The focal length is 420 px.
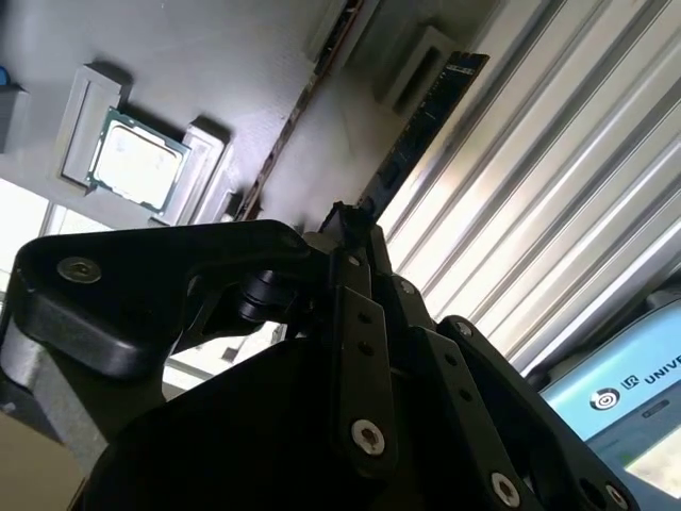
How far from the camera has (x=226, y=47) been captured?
18.0 cm

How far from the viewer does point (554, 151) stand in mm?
214

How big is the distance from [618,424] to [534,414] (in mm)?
239

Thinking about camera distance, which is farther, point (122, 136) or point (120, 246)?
point (122, 136)

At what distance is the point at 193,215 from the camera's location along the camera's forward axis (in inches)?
8.24

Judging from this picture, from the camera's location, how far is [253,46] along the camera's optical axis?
180 millimetres

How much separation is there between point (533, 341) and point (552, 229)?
80 mm

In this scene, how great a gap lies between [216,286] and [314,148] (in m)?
0.125

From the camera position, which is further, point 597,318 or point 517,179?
point 597,318

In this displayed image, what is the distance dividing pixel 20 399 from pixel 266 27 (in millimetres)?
162

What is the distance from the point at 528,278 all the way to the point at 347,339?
0.201 metres

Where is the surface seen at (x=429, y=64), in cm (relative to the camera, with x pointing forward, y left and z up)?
(17.0, -3.6, 7.7)

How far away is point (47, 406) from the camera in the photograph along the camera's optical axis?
69 mm

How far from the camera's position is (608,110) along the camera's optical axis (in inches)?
8.08

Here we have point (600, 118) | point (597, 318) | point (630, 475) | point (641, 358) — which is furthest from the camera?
point (630, 475)

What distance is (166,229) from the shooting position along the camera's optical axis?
0.300 ft

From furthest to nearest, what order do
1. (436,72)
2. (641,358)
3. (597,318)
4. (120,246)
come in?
(597,318)
(641,358)
(436,72)
(120,246)

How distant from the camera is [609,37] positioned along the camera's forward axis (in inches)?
7.49

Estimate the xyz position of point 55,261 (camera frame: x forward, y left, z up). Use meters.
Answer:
(0.071, 0.048, -0.001)

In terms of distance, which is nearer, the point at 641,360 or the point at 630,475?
the point at 641,360

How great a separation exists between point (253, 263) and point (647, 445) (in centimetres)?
31.8

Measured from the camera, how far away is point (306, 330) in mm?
105

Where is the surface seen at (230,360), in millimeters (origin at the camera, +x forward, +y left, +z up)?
(270, 70, -68)
